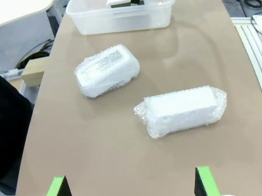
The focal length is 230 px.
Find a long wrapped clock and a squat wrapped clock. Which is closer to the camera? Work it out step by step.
Long wrapped clock: at (181, 111), depth ≈ 43.0 cm
Squat wrapped clock: at (107, 70), depth ≈ 53.1 cm
Comparison: 43.0 < 53.1
Answer: long wrapped clock
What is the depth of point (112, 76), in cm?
53.4
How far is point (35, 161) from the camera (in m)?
0.505
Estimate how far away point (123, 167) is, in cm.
47.0
